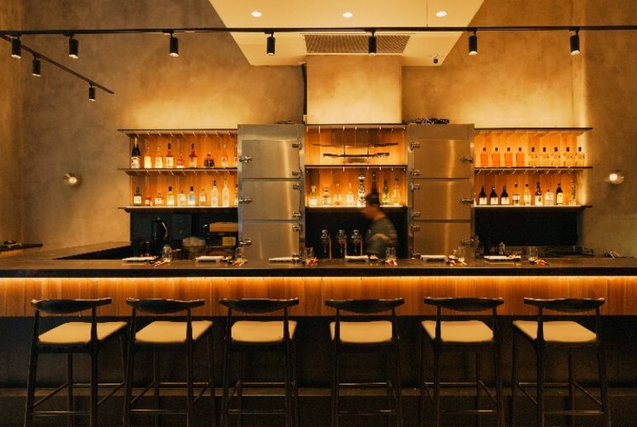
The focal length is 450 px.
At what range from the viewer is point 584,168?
5446 millimetres

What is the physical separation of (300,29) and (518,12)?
152 inches

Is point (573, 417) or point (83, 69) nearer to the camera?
point (573, 417)

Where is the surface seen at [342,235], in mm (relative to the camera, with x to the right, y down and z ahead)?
(259, 231, 4775)

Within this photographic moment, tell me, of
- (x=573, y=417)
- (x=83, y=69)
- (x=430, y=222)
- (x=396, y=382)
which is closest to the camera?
(x=396, y=382)

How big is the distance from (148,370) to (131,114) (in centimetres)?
403

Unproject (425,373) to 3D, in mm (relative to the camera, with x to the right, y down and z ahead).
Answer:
(790, 1174, 3259)

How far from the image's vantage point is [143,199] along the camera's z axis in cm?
598

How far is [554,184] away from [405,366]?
3702mm

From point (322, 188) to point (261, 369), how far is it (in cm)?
284

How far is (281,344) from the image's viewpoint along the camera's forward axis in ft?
8.83

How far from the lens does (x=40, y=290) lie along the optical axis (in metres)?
3.38

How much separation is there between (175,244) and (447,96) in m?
4.15

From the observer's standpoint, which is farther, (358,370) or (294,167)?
(294,167)

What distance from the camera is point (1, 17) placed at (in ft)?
19.8

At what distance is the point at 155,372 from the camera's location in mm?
3172

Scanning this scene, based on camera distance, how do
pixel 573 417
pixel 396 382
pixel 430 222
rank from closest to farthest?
pixel 396 382 → pixel 573 417 → pixel 430 222

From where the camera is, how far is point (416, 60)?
227 inches

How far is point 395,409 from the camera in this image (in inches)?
121

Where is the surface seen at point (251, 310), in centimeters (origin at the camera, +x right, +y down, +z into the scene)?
(-38, 56, 262)

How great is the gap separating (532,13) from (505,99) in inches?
48.0

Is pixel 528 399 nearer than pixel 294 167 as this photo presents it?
Yes

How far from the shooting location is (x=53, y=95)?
6348 millimetres
